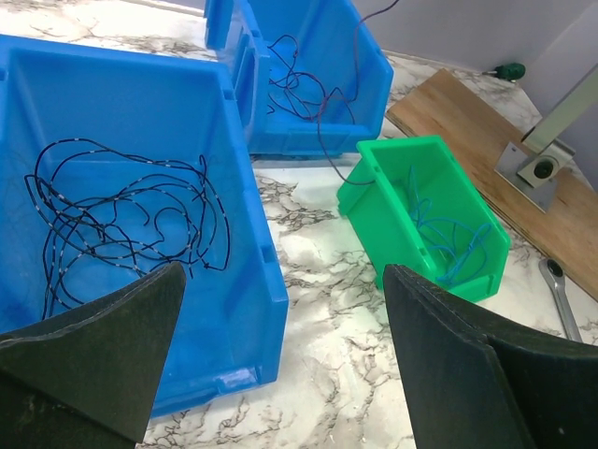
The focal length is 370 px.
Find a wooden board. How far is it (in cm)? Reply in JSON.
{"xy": [443, 108], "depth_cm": 58.1}
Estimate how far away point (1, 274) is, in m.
0.174
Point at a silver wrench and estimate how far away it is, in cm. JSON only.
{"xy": [551, 270], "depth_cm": 47.7}
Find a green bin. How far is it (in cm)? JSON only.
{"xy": [422, 217], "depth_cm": 44.3}
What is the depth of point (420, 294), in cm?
10.9
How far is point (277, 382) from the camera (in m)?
0.293
